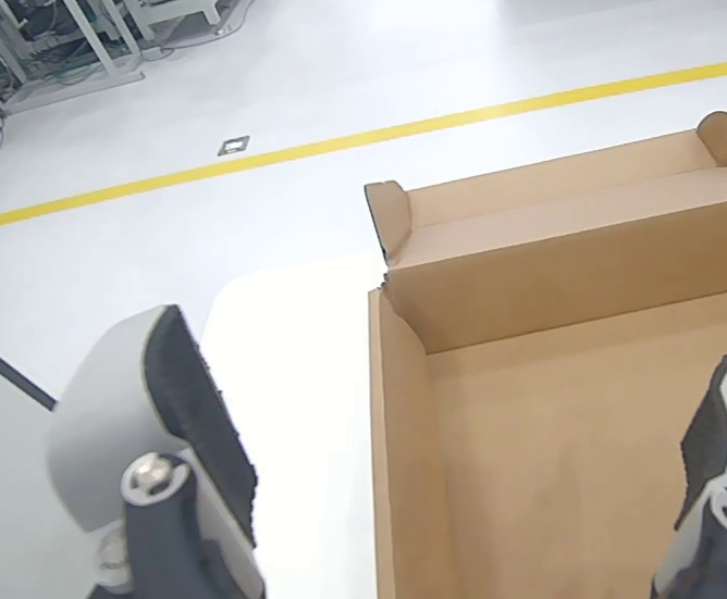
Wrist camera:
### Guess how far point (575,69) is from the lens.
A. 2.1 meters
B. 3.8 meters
A. 2.1 meters

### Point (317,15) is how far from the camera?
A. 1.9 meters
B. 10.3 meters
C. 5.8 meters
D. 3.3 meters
D. 3.3 meters

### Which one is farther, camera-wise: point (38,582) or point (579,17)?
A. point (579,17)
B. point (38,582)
A. point (579,17)

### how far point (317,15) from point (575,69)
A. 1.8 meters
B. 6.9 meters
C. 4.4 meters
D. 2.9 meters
A. 1.8 meters

